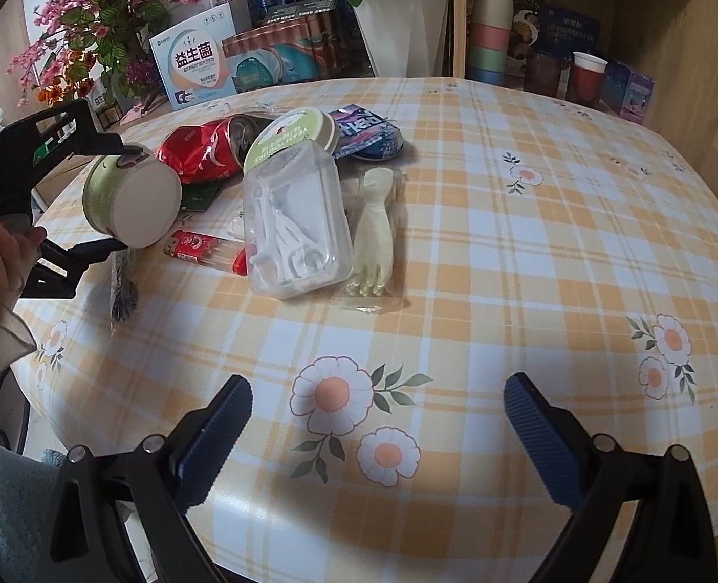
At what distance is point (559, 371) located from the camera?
0.132 metres

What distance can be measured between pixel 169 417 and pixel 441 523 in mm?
145

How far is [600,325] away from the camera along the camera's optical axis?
14.2cm

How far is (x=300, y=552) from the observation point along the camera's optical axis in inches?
3.91

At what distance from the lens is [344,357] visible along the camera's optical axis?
15.3 cm

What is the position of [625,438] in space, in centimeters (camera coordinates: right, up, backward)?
(13.2, -7.5, -10.2)

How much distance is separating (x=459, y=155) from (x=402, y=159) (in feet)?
0.172

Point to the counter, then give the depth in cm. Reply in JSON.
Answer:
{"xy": [481, 249], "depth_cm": 18.4}

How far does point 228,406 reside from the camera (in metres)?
0.092

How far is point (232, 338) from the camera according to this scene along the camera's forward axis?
166 millimetres

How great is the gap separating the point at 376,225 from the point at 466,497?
5.96 inches

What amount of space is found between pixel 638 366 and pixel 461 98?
1.230 ft

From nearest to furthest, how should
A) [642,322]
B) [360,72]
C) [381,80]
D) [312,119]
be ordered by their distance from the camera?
[642,322] → [312,119] → [381,80] → [360,72]

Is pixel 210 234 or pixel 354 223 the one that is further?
pixel 210 234

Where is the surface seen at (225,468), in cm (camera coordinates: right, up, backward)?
(-6.5, -8.4, -12.3)

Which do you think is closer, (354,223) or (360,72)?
(354,223)

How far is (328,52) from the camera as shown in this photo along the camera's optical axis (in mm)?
466

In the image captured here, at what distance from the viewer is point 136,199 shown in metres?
0.189
